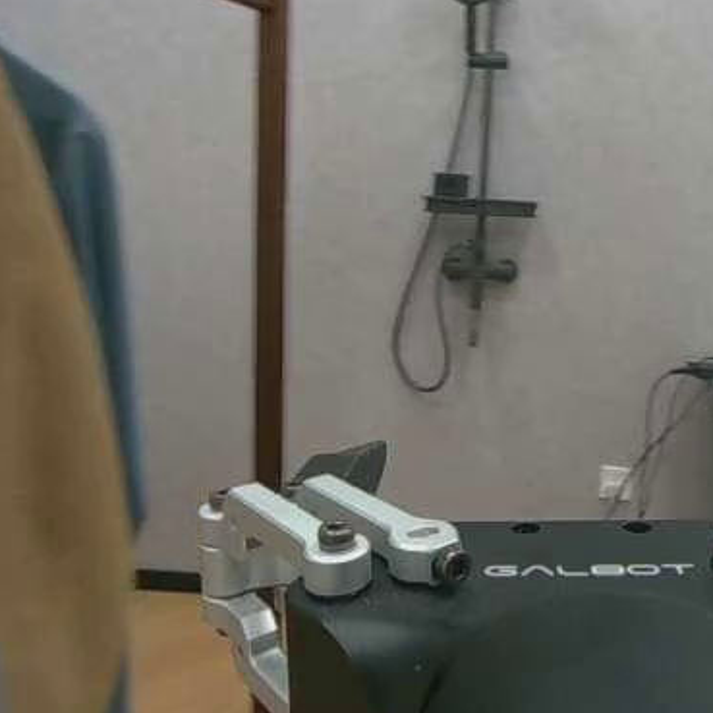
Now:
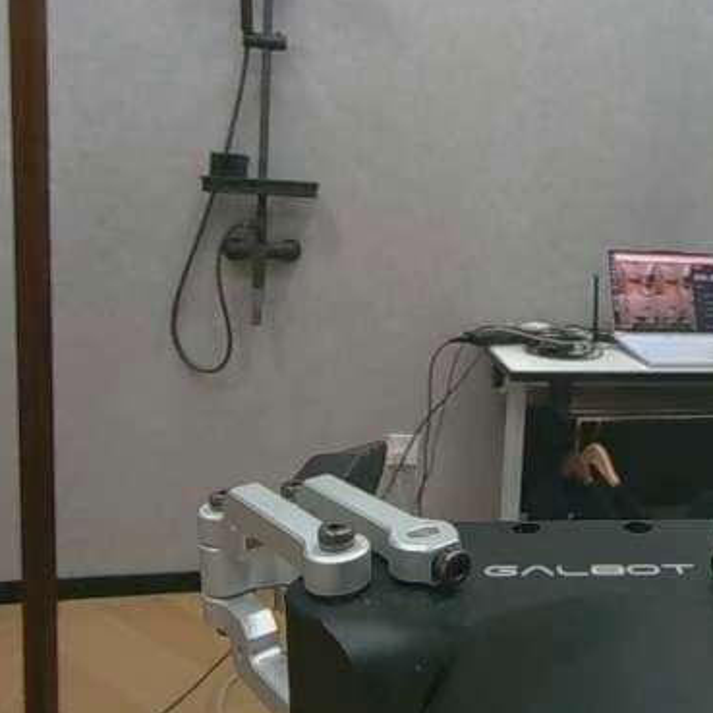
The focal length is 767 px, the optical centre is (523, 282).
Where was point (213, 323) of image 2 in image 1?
[432, 343]
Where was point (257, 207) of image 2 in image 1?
[477, 227]
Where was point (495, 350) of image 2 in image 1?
out of view
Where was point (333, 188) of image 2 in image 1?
[551, 208]
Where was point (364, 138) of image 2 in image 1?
[584, 156]
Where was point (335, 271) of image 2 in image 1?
[551, 293]
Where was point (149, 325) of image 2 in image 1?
[373, 342]
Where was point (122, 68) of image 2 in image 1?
[356, 94]
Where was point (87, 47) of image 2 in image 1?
[326, 75]
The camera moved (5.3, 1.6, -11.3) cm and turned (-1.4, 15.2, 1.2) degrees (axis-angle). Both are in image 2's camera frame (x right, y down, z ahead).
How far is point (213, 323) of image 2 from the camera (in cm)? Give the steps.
Match in image 1: (432, 343)
Lens distortion: small
Without the rotation = (432, 343) rotated by (1.4, -15.2, -1.2) degrees = (215, 332)
Disparity in y = 332 - 323 = 9 px, too small to triangulate
Depth by eye ≈ 201.2 cm
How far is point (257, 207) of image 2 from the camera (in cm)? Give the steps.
Match in image 1: (477, 227)
Lens distortion: small
Without the rotation = (477, 227) rotated by (1.4, -15.2, -1.2) degrees = (263, 208)
Disparity in x = 263 - 257 = 6 px, too small to triangulate
Depth by eye ≈ 195.2 cm
